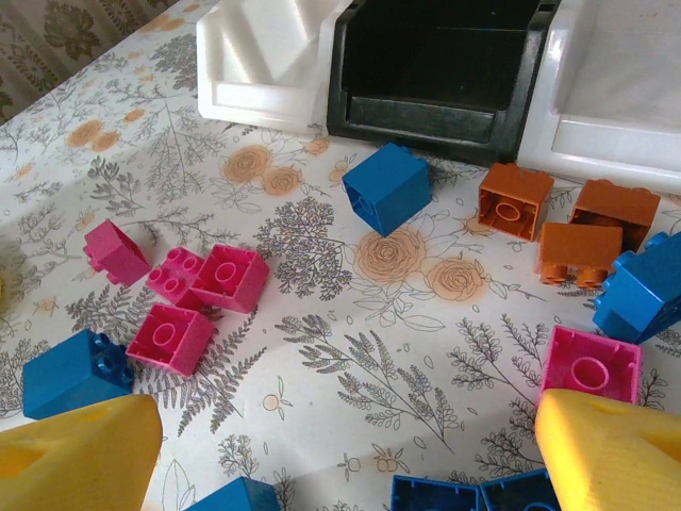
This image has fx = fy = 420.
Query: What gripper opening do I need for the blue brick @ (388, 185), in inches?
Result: ~2.1 inches
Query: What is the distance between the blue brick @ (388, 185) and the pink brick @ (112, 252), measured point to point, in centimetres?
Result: ~17.5 centimetres
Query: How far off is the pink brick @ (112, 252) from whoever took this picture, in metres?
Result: ~0.257 metres
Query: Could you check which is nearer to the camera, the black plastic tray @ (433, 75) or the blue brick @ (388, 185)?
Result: the blue brick
